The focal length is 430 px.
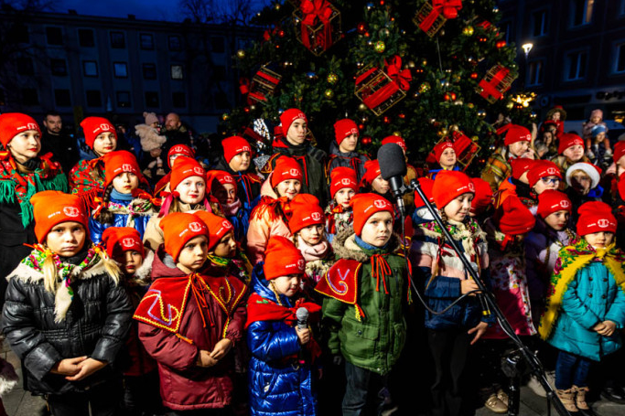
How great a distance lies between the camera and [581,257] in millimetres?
3503

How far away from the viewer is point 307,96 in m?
7.39

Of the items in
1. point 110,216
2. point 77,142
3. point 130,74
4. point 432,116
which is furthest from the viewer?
point 130,74

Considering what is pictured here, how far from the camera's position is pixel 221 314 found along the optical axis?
287 centimetres

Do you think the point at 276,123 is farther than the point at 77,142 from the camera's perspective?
No

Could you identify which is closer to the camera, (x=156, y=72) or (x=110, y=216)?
(x=110, y=216)

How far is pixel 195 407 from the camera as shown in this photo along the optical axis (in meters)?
2.82

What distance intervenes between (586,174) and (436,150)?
6.18ft

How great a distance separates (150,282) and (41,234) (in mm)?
941

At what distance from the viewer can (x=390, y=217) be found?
3068 mm

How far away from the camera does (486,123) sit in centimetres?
759

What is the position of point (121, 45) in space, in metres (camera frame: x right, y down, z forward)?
(-19.16, -16.21, 46.38)

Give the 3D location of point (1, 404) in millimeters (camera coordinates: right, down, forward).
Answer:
(-2078, 1325, 2905)

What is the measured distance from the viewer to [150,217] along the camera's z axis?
415 centimetres

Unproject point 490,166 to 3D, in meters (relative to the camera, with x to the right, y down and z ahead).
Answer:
(2.60, -0.58, 6.25)

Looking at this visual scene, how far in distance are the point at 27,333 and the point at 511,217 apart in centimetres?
368

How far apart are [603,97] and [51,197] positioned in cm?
3044

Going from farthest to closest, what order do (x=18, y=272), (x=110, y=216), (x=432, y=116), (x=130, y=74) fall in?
(x=130, y=74) → (x=432, y=116) → (x=110, y=216) → (x=18, y=272)

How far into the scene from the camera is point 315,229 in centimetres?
330

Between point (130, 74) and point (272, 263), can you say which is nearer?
point (272, 263)

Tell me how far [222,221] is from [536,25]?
113 feet

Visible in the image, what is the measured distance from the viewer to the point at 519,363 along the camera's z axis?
5.84 ft

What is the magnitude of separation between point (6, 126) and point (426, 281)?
3975 millimetres
